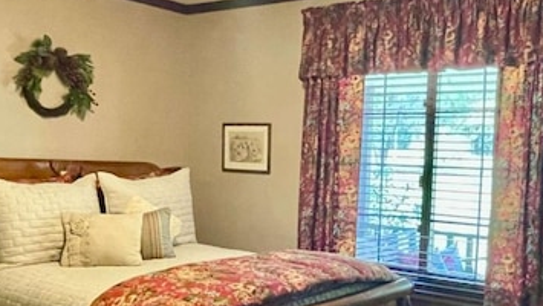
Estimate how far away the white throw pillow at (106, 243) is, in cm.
309.4
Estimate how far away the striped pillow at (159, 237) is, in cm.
329.9
